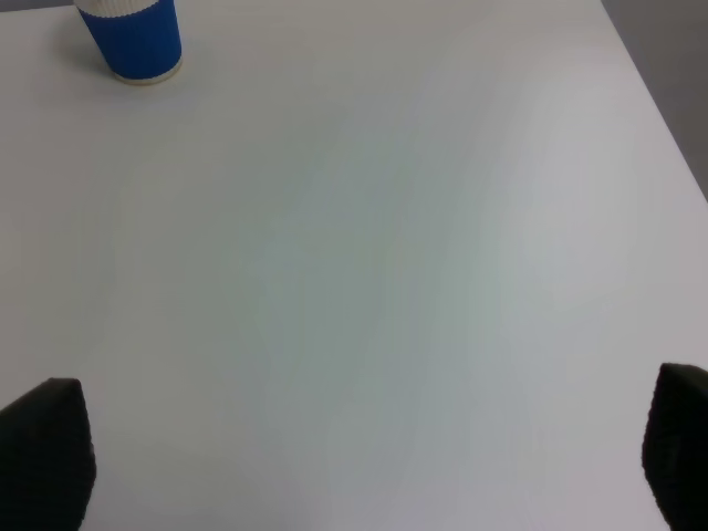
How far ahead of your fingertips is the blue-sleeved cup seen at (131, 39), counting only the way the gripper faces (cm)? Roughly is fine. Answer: 40
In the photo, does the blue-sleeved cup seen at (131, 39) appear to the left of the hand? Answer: Yes.
